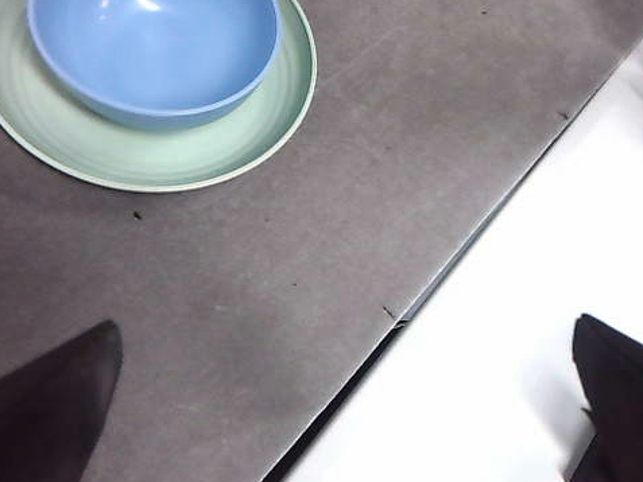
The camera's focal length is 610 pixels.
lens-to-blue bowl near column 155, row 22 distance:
40.4 centimetres.
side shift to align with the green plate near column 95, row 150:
Left: 14.9 centimetres.
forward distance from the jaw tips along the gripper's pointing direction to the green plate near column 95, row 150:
23.8 centimetres.
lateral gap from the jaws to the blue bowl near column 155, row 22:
Left: 12.9 centimetres.
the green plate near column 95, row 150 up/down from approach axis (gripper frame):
Down: 3.4 centimetres.
